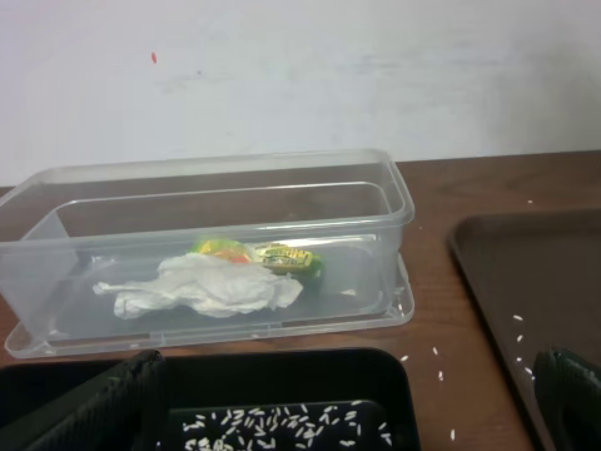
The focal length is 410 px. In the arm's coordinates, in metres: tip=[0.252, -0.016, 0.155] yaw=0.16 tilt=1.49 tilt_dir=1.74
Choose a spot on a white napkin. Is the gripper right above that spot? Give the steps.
White napkin: at (226, 288)
Spot straight below the gripper: below the picture
Gap right in the picture ≈ -0.098 m
Gap up in the picture ≈ 0.183 m
Picture right, in the arm's axes = (cos(yaw), sin(yaw)) = (cos(0.16), sin(0.16)) = (0.987, 0.159)
Picture up, in the arm's axes = (-sin(yaw), cos(yaw)) = (-0.159, 0.987)
Move = gap right × picture right + gap up × picture up = -0.098 × (0.987, 0.159) + 0.183 × (-0.159, 0.987) = (-0.126, 0.165) m
Target = tip + move = (0.252, -0.016) + (-0.126, 0.165) = (0.126, 0.149) m
Length of the move = √((-0.126)² + 0.165²) = 0.208 m
Lined up (within 0.02 m)? 0.208 ≥ 0.02, so no
